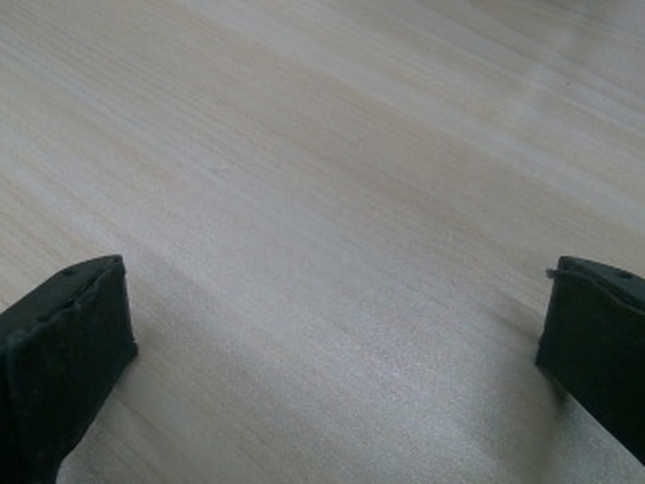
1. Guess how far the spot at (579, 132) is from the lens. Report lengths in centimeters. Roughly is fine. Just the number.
13
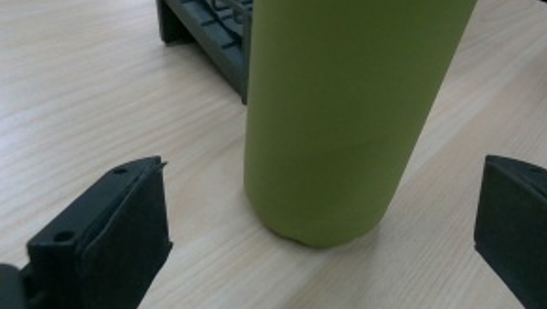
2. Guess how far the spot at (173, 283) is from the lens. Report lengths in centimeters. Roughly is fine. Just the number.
17
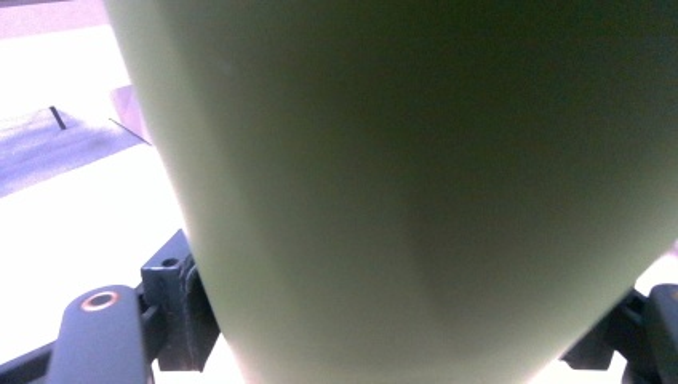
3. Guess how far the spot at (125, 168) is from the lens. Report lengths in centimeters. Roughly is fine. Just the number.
38
